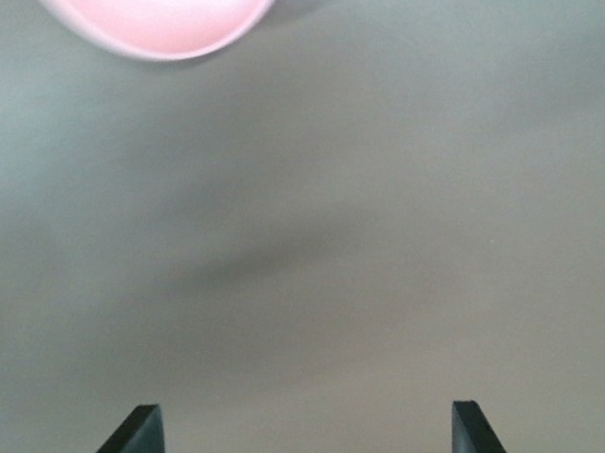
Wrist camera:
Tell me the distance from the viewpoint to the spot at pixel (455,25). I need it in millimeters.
Roughly 291 millimeters.
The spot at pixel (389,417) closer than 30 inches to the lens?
Yes.
